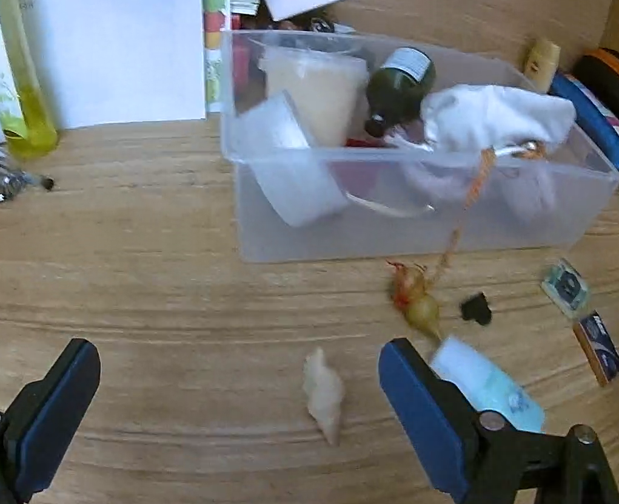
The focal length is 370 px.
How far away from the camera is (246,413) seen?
14.4 cm

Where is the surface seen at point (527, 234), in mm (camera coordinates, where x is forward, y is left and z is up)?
(222, -149, 10)

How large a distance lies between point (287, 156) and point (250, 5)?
0.176 m

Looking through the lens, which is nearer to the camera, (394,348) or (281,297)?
(394,348)

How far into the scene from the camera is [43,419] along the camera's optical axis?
0.061 meters

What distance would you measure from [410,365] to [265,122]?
116 mm

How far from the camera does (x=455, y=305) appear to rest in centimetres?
19.7

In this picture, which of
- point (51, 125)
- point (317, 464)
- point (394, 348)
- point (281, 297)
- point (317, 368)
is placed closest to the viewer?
point (394, 348)

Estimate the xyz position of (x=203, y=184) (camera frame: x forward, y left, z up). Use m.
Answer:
(0.229, 0.067, 0.044)

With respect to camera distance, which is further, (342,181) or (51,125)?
(51,125)

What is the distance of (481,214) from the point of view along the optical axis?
0.635 feet

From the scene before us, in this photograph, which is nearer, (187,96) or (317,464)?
(317,464)

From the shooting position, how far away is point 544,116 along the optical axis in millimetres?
153

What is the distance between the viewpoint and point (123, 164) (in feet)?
0.759

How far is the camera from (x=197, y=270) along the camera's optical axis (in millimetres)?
186

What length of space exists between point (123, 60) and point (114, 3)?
0.047 metres

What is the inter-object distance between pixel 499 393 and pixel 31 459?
17.8 centimetres

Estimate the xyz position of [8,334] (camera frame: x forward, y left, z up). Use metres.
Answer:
(0.139, 0.148, -0.044)

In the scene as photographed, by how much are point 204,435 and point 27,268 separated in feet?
0.448

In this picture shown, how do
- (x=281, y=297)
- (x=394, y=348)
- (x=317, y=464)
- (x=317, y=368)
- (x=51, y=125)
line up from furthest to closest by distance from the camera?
(x=51, y=125)
(x=281, y=297)
(x=317, y=368)
(x=317, y=464)
(x=394, y=348)

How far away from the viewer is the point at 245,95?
27.7 cm

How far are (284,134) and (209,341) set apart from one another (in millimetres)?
98

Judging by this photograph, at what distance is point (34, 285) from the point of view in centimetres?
16.0
